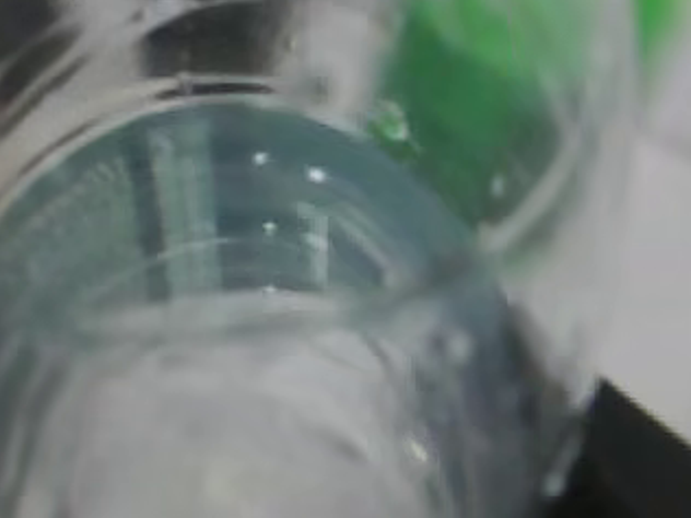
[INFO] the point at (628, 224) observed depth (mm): 380
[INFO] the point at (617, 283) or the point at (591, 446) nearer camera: point at (591, 446)
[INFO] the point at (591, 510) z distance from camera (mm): 80
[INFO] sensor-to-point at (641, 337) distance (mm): 346
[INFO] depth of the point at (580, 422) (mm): 95
